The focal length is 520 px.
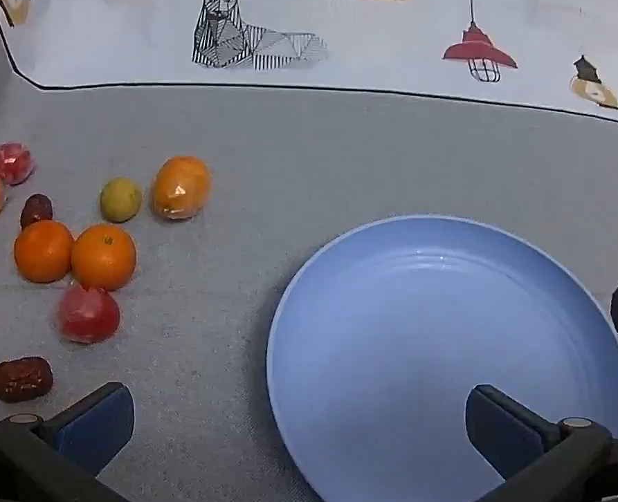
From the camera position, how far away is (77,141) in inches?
14.13

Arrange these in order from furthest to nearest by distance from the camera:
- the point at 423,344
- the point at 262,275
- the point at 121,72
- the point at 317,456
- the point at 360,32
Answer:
1. the point at 360,32
2. the point at 121,72
3. the point at 262,275
4. the point at 423,344
5. the point at 317,456

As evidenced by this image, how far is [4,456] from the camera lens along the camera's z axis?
0.242 feet

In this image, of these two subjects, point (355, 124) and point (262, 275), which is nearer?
point (262, 275)

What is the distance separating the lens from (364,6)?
0.467m

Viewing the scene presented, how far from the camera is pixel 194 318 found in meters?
0.275

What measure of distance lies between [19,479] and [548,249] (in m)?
0.342

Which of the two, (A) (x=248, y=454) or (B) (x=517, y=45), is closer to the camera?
(A) (x=248, y=454)

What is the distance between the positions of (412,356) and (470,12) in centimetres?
38.6

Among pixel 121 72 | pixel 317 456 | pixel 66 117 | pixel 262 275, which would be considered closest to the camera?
pixel 317 456

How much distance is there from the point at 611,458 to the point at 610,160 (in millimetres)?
414

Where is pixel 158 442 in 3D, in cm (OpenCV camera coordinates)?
(-7.2, 9.2, 22.8)

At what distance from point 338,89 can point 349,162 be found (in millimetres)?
97

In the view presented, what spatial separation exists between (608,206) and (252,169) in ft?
0.933

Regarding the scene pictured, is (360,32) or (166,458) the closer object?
(166,458)

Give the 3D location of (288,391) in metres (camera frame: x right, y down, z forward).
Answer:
(-0.009, 0.066, 0.235)

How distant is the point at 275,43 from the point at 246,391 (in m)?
0.333

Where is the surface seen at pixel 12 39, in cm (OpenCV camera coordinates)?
(-25.1, -18.1, 35.8)

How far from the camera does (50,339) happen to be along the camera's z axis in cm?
25.5

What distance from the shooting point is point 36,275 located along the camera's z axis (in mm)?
267

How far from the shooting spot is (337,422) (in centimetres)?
23.9

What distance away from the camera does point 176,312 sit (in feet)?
0.906

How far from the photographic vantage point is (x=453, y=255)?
303 mm
